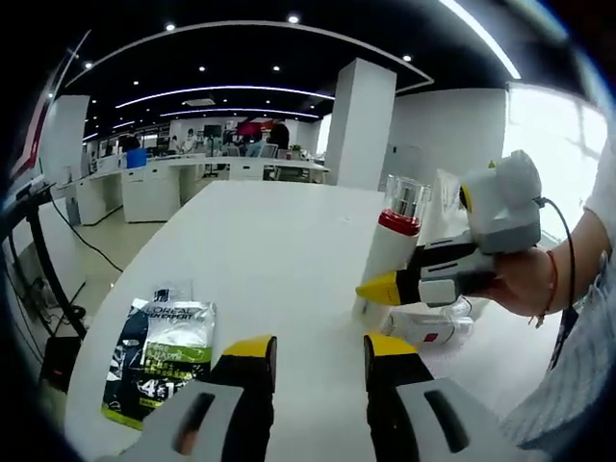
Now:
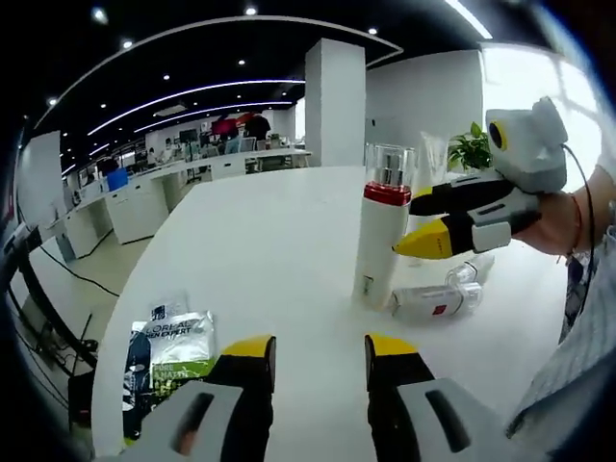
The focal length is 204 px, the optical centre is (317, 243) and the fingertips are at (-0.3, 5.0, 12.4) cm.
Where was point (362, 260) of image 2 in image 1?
[366, 280]
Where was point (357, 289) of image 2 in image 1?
[357, 306]
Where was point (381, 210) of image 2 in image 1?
[392, 237]
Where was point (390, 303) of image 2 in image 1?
[386, 324]
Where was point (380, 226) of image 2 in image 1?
[389, 252]
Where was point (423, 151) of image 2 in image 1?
[437, 188]
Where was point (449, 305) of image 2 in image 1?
[440, 334]
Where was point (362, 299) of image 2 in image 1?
[360, 317]
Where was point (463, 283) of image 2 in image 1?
[457, 316]
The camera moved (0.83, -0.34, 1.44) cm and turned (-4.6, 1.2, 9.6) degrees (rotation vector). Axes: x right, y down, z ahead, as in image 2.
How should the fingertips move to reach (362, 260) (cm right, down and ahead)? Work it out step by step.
Same point in image 1: (366, 280)
Lens distortion: small
Corrected for the turn = (366, 280) rotated by (4.6, -1.2, -9.6) degrees = (365, 255)
Parallax in y = 255 - 260 = -5 px, too small to triangulate
Depth by eye ~ 19.3 cm
Right of the camera ~ 4.4 cm
Down from the camera ~ 1.7 cm
From the fingertips = (right, down, depth) - fingertips = (4.4, 1.7, 19.3) - (-0.3, 5.0, 12.4) = (4.7, -3.3, 6.9) cm
Is that point where the fingertips would close? no
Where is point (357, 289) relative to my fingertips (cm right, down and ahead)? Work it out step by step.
Same point in image 1: (357, 306)
Lens distortion: small
Corrected for the turn = (357, 306) rotated by (4.6, -1.2, -9.6) degrees = (360, 281)
Parallax in y = 281 - 289 = -8 px, too small to triangulate
Depth by eye ~ 21.2 cm
Right of the camera ~ 4.4 cm
Down from the camera ~ 5.0 cm
From the fingertips = (right, down, depth) - fingertips = (4.4, 5.0, 21.2) - (-0.3, 5.0, 12.4) = (4.7, 0.0, 8.8) cm
Is that point where the fingertips would close? no
